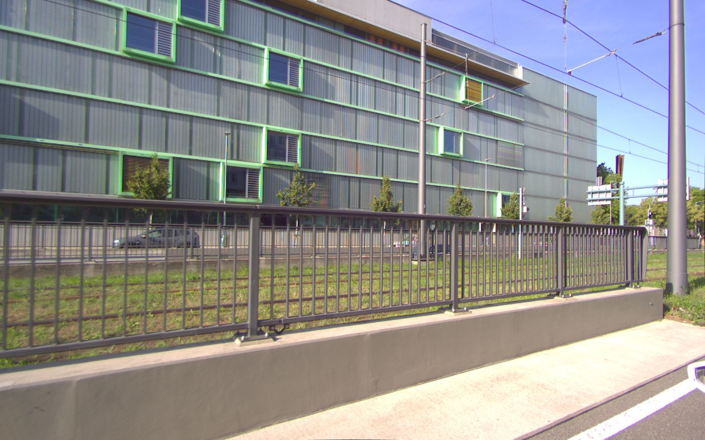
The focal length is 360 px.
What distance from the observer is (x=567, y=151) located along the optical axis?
202ft

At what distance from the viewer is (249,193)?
33258mm

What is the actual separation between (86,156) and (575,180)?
6858cm

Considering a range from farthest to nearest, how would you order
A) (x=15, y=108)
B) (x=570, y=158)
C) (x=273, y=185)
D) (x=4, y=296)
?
(x=570, y=158)
(x=273, y=185)
(x=15, y=108)
(x=4, y=296)

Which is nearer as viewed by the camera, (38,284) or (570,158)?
(38,284)

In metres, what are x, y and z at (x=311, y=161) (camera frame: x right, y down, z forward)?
(-4.46, -6.00, 36.96)

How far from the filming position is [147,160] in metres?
28.9

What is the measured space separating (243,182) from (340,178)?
10356 mm

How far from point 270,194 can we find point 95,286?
90.3 feet

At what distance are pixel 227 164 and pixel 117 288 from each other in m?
26.4

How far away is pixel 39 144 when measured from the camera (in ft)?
84.8

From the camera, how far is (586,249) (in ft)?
17.9

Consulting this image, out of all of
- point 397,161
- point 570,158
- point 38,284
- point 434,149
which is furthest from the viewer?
point 570,158

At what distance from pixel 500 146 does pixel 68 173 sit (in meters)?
49.7

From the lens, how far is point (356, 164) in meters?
39.7

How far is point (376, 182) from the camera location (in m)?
41.2

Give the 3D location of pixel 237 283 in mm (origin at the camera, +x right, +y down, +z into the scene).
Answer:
(-2619, 1315, 8055)

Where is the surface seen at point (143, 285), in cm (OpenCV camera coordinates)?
(-446, 128, 759)

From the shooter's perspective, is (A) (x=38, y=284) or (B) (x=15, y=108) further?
(B) (x=15, y=108)

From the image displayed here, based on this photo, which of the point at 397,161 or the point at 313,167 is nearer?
the point at 313,167

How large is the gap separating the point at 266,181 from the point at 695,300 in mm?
31875

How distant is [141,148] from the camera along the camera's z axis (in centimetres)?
2894

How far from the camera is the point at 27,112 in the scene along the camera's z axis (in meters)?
25.6
